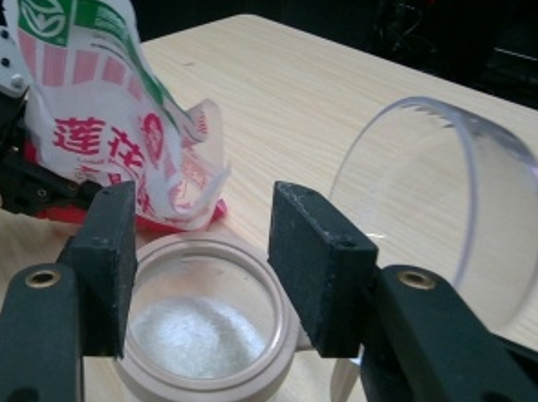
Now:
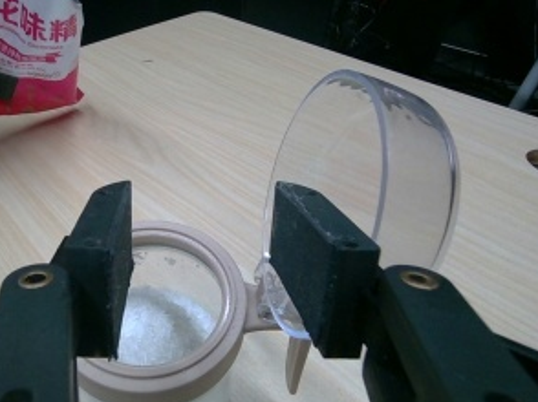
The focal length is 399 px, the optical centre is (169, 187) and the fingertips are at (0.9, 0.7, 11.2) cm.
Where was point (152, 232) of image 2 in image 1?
[198, 243]
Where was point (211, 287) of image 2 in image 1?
[259, 301]
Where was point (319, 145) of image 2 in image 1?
[383, 165]
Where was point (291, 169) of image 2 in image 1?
[351, 188]
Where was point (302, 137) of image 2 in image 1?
[366, 156]
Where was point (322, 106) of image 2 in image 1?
[391, 128]
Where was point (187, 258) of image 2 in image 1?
[236, 270]
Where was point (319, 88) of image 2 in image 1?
[390, 111]
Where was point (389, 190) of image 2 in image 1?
[479, 225]
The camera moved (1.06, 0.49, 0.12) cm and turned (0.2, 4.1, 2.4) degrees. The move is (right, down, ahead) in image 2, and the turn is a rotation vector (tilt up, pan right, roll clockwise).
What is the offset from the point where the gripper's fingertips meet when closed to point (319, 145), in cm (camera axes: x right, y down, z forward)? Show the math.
Same point in image 1: (383, 165)
Lens distortion: small
Without the rotation = (383, 165) rotated by (-0.2, -4.1, -2.4) degrees = (346, 159)
Disparity in x = 346 - 319 = 27 px
Pixels from centre = 346 - 169 = 177 px
Depth = (focal length × move right - pixels from centre × move ahead) / disparity = (399 × 1.06 - 177 × 0.12) / 27 = (422.94 - 21.24) / 27 = 401.7 / 27 = 14.9 cm
Right of the camera = (x - centre x) × depth / focal length = (319 - 169) × 14.9 / 399 = 5.6 cm
Down from the camera = (y - centre y) × depth / focal length = (145 - 187) × 14.9 / 399 = -1.6 cm
Offset = (right, down, depth) - fingertips = (5.6, -1.6, 14.9) - (0.9, 0.7, 11.2) = (4.7, -2.3, 3.7) cm
Between the fingers? no
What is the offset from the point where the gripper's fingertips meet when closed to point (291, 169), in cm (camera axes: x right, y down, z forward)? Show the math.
Same point in image 1: (351, 188)
Lens distortion: small
Without the rotation = (351, 188) rotated by (-0.2, -4.1, -2.4) degrees = (317, 183)
Disparity in x = 317 - 291 = 26 px
Pixels from centre = 317 - 169 = 148 px
Depth = (focal length × move right - pixels from centre × move ahead) / disparity = (399 × 1.06 - 148 × 0.12) / 26 = (422.94 - 17.76) / 26 = 405.18 / 26 = 15.6 cm
Right of the camera = (x - centre x) × depth / focal length = (291 - 169) × 15.6 / 399 = 4.8 cm
Down from the camera = (y - centre y) × depth / focal length = (169 - 187) × 15.6 / 399 = -0.7 cm
Offset = (right, down, depth) - fingertips = (4.8, -0.7, 15.6) - (0.9, 0.7, 11.2) = (3.9, -1.4, 4.4) cm
Between the fingers? no
